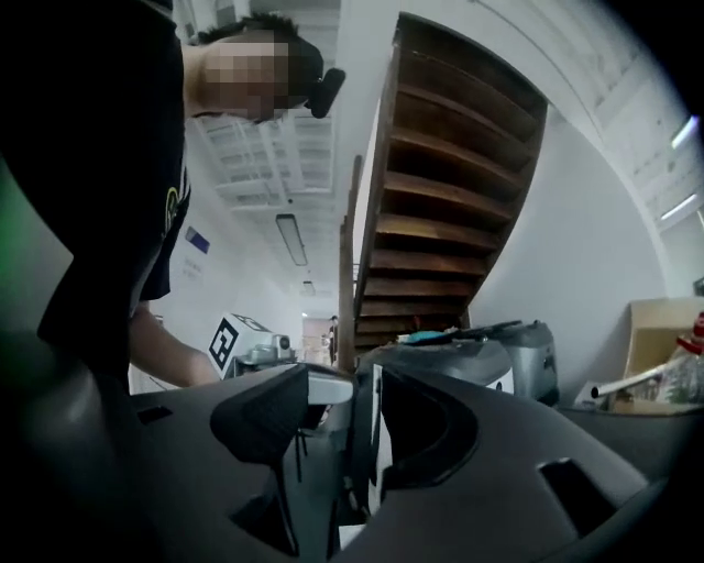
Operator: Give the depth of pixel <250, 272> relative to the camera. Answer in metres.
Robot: 2.02 m
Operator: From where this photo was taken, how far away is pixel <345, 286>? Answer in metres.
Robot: 1.67 m
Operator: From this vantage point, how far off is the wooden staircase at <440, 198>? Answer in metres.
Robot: 0.94 m
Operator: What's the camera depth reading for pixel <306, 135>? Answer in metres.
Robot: 1.07 m
